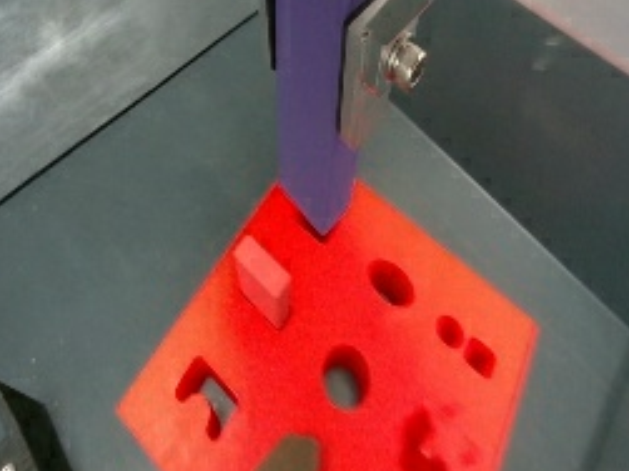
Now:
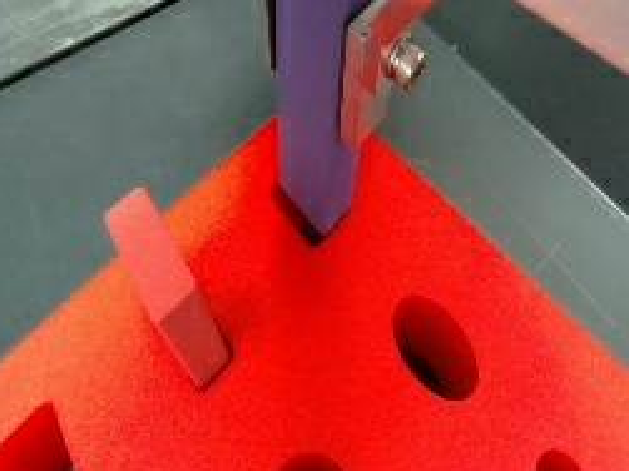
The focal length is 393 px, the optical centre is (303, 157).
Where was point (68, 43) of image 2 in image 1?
[104, 120]
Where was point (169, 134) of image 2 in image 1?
[200, 180]
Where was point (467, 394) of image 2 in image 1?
[409, 303]
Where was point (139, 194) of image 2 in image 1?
[248, 237]
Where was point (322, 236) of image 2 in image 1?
[324, 236]
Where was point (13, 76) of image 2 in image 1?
[64, 152]
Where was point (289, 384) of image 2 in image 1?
[323, 315]
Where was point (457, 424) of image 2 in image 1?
[404, 315]
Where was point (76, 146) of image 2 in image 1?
[133, 200]
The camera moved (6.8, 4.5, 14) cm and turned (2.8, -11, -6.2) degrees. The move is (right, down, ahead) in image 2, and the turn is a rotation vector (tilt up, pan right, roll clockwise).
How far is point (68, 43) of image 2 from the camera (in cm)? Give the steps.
Same point in image 1: (104, 120)
Lens distortion: small, but non-square pixels can throw off triangulation
Depth ≈ 33.4 cm
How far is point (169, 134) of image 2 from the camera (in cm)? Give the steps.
Same point in image 1: (200, 180)
Lens distortion: small
Corrected for the turn = (200, 180) rotated by (-2.8, 11, 6.2) degrees = (275, 191)
Shift in x = 275 − 169 = 106 px
Pixels from centre = 275 − 303 = -28 px
Depth = (focal length × move right − pixels from centre × move ahead) ÷ shift = (393 × 6.8 − (-28) × 14) ÷ 106 = (2672.4 − (-392)) ÷ 106 = 3064.4 ÷ 106 = 28.9 cm
